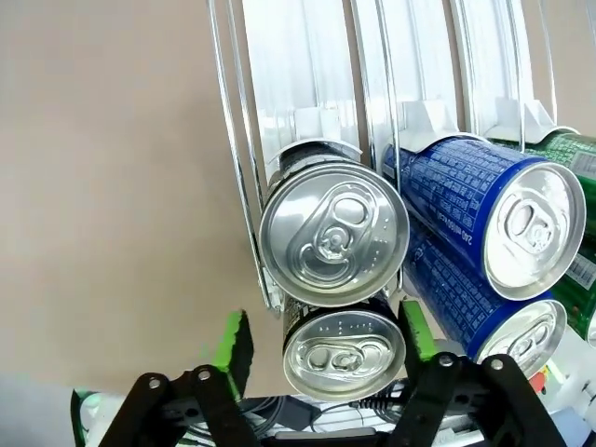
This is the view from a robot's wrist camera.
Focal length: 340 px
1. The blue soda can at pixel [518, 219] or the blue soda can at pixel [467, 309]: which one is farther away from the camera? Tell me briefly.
The blue soda can at pixel [467, 309], I'd say.
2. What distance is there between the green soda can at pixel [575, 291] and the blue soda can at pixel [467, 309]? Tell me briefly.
They're about 7.0 centimetres apart.
